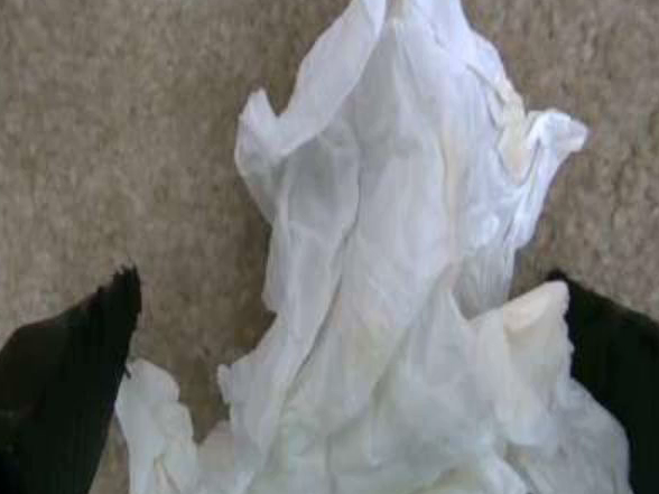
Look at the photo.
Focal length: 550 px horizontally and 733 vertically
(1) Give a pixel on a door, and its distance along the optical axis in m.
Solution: This image doesn't seem to have a door in it.
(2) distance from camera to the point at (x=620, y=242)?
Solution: Around 0.123 meters
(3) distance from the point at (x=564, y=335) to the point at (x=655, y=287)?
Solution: Around 0.025 meters
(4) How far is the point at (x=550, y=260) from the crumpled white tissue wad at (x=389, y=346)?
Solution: Around 0.043 meters
